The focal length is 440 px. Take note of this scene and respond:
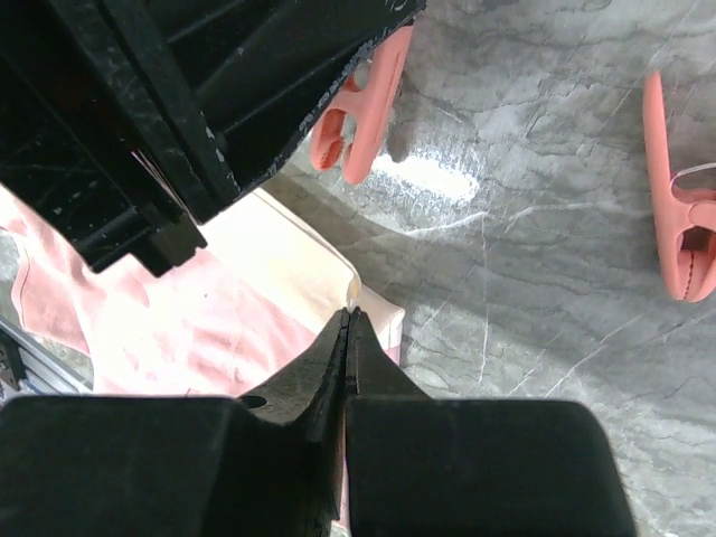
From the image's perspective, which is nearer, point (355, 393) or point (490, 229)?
point (355, 393)

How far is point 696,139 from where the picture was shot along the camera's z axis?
11.1 cm

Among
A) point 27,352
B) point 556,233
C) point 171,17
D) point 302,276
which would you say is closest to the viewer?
point 171,17

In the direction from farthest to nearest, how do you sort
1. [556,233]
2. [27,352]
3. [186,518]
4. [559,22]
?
[27,352] > [556,233] > [559,22] > [186,518]

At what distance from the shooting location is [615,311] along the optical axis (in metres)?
0.137

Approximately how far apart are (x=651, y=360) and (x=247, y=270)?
6.01 inches

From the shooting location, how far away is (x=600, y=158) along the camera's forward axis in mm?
123

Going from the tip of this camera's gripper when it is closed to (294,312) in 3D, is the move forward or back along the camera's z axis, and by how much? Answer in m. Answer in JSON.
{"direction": "forward", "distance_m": 0.034}

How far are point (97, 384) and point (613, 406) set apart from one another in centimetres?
33.6

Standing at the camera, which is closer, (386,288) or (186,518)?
(186,518)

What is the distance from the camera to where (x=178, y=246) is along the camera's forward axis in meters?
0.076

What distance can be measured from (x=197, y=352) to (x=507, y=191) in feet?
0.667

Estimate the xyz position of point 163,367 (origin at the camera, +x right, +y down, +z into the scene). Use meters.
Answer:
(-0.131, 0.066, 0.284)

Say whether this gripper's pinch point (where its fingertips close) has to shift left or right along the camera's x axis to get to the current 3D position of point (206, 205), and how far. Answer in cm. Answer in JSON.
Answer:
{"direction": "left", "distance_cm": 2.5}

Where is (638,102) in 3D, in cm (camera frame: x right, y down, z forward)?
(7.1, -4.3, 11.4)

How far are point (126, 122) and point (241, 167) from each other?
28 mm

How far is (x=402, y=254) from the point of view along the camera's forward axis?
0.552ft

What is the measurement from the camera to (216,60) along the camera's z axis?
0.075m

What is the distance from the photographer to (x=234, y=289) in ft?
0.731

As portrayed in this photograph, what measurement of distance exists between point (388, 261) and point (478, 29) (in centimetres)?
8.4

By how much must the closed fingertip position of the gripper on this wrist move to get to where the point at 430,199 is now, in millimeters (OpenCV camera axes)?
(28, -42, 4)

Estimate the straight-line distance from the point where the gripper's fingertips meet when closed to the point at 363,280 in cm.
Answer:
3.6

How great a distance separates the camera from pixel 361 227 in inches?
6.80

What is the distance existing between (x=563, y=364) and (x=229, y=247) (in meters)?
0.139

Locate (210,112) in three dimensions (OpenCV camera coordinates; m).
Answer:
(-0.031, -0.030, 0.086)

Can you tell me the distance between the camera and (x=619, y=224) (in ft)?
0.418
